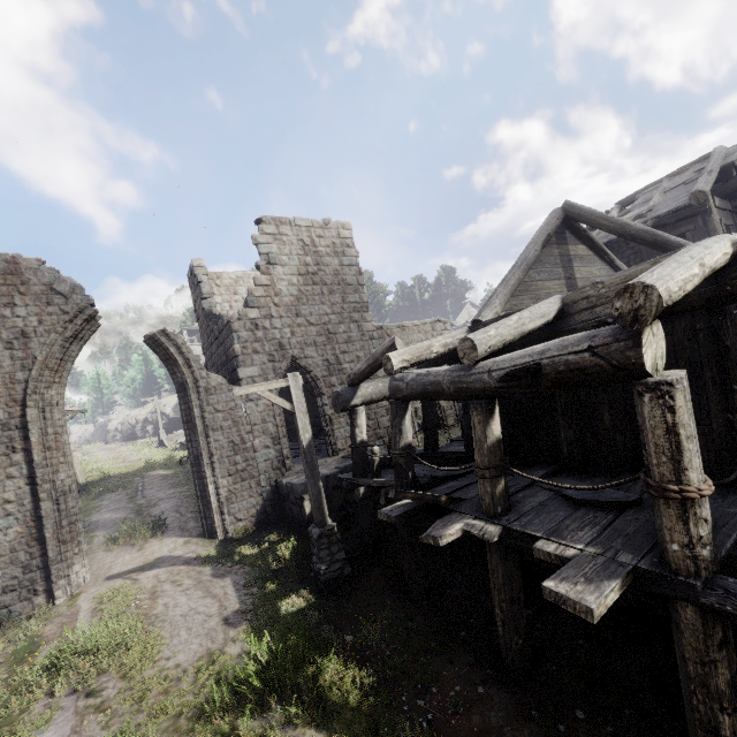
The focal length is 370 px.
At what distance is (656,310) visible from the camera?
3234 millimetres

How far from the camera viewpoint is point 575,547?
412 centimetres

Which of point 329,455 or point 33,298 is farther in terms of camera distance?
point 329,455

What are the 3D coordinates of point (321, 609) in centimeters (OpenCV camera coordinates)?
(-90, 468, 714)

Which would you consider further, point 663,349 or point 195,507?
point 195,507

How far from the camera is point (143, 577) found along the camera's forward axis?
9.77m

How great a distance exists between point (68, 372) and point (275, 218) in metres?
8.77

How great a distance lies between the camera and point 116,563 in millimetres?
10812

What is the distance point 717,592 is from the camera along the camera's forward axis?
3141 millimetres

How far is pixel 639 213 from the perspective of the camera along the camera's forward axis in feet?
56.4

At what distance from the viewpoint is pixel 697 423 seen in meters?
4.91

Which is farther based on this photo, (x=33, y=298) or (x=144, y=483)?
(x=144, y=483)

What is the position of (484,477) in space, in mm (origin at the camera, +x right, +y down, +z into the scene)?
(1654, 1555, 5266)

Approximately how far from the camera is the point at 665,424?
3312 mm

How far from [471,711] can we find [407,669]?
3.60ft

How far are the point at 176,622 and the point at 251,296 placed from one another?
9.77 meters

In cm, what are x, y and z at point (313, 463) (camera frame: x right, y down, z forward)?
(-126, 219, 850)

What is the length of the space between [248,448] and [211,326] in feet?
18.8

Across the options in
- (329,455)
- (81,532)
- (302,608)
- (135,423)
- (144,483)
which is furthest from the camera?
(135,423)

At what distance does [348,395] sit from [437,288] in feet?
215

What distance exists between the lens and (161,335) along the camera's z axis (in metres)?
11.6

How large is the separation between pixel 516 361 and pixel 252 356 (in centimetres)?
1035

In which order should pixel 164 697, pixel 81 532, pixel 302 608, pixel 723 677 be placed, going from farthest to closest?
pixel 81 532 > pixel 302 608 > pixel 164 697 > pixel 723 677
